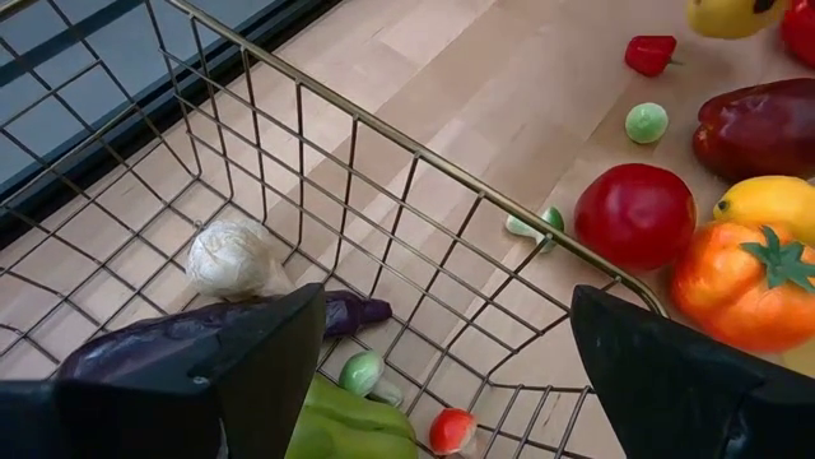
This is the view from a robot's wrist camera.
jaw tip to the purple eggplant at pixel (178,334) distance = 6.2in
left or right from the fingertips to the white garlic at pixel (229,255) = left
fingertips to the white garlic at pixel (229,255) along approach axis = 4.1in
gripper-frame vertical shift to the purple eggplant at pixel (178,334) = down 2.3in
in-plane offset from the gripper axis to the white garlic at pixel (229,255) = left 4.2in, down 1.2in
